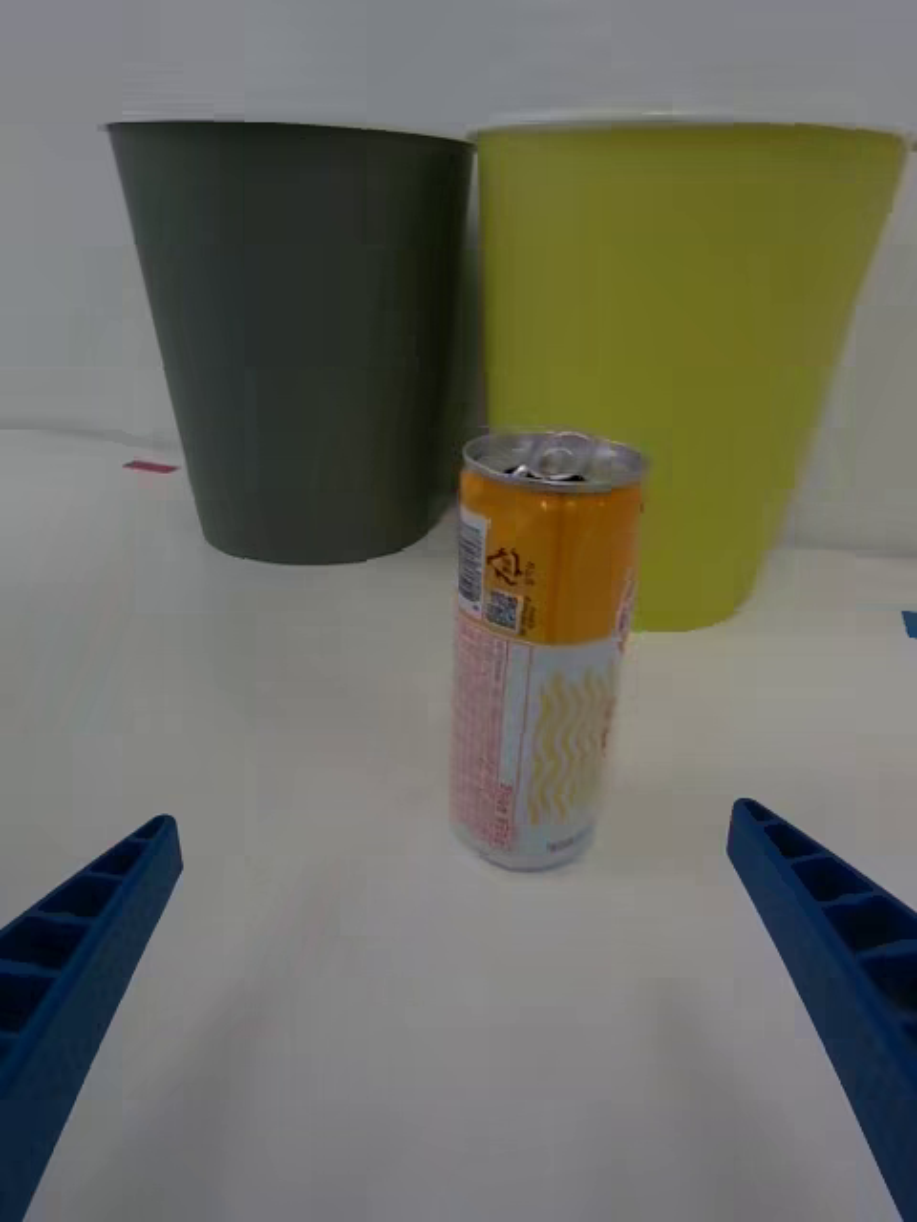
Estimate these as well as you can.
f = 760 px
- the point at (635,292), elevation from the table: 16.7 centimetres
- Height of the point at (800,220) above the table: 19.6 centimetres
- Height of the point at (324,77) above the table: 27.3 centimetres
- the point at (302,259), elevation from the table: 17.1 centimetres
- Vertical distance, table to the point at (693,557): 4.4 centimetres
